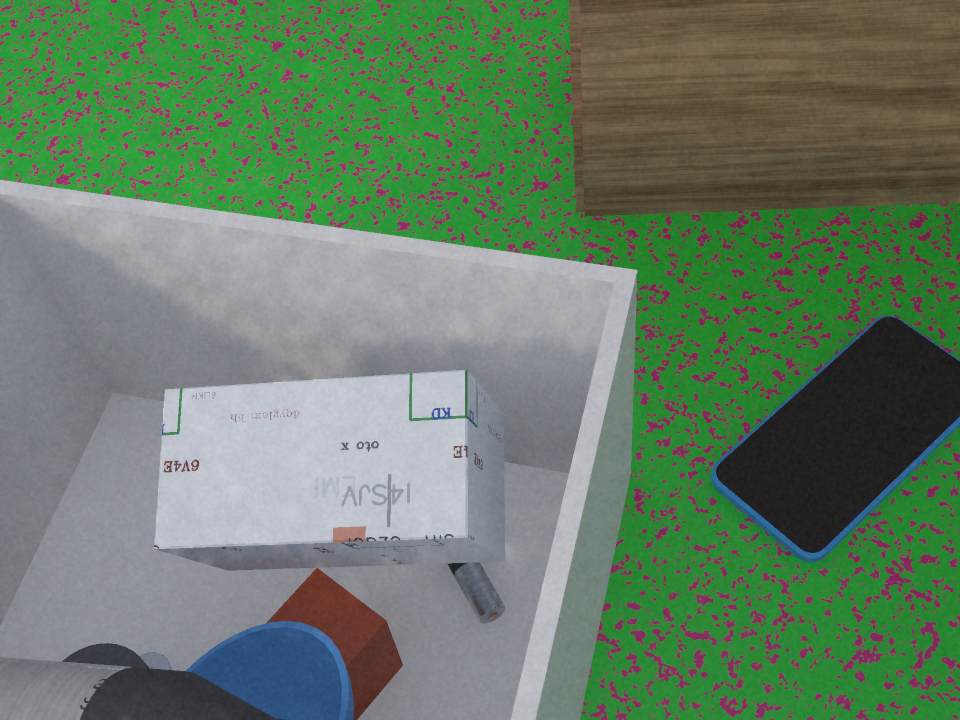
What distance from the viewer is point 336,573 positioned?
626mm

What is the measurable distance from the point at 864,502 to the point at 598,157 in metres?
0.24

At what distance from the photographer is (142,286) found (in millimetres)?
598

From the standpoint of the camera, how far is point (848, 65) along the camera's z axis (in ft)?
2.12

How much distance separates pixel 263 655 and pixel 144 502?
0.538ft

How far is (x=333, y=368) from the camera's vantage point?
0.62 m

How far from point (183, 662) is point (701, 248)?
366 millimetres

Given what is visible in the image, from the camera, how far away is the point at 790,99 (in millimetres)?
665

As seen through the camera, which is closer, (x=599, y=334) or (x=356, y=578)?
(x=599, y=334)

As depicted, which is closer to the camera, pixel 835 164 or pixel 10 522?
pixel 10 522

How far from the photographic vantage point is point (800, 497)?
622 millimetres

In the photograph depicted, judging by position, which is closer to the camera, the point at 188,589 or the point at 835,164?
the point at 188,589

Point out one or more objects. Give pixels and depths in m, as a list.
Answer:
- box [333,473]: 0.499 m

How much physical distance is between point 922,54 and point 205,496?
419mm

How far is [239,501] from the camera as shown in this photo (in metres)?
0.50

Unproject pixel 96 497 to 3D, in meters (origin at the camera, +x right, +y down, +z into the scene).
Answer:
(-0.204, 0.073, 0.663)

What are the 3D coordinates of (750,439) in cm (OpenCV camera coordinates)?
(14.0, 4.1, 64.3)

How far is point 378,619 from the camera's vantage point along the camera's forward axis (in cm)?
55.1
